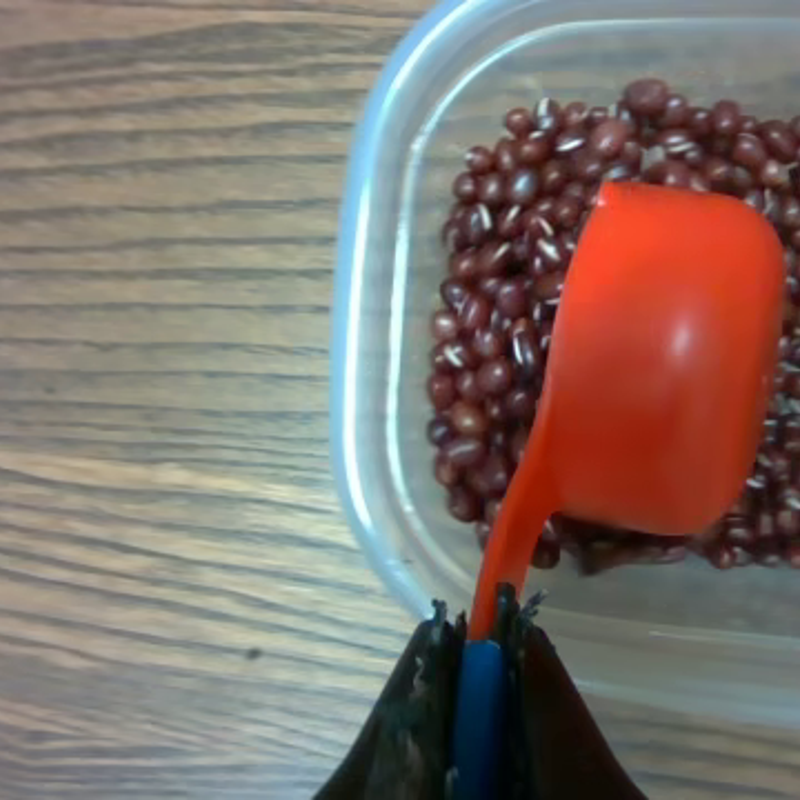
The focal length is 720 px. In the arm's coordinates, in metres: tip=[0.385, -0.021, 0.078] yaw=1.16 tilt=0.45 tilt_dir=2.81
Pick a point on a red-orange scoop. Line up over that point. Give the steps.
Red-orange scoop: at (636, 463)
Going straight down, the gripper lands at: (514, 544)
Gap right in the picture ≈ 0.020 m
Gap up in the picture ≈ 0.025 m
Picture right, in the arm's axes = (cos(yaw), sin(yaw)) = (cos(1.16), sin(1.16)) = (0.399, 0.917)
Picture up, in the arm's axes = (-sin(yaw), cos(yaw)) = (-0.917, 0.399)
Move = gap right · picture right + gap up · picture up = 0.020 · (0.399, 0.917) + 0.025 · (-0.917, 0.399) = (-0.015, 0.028) m
New position = tip + move = (0.385, -0.021) + (-0.015, 0.028) = (0.370, 0.007) m
Distance to move = √((-0.015)² + 0.028²) = 0.032 m
Lined up to begin with (within 0.02 m)? 0.032 ≥ 0.02, so no
